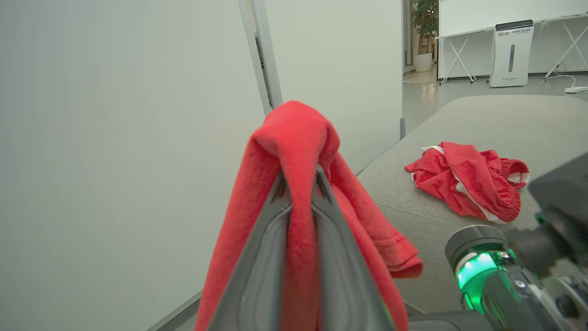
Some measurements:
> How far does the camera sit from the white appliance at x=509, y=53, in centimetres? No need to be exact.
247 cm.
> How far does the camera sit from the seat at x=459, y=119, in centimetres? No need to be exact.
77 cm.
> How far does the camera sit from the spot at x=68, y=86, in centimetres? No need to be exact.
40 cm.
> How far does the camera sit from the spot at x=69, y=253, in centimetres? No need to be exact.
44 cm.
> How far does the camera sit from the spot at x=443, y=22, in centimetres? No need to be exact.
319 cm.
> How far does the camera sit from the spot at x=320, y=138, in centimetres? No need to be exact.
10 cm.
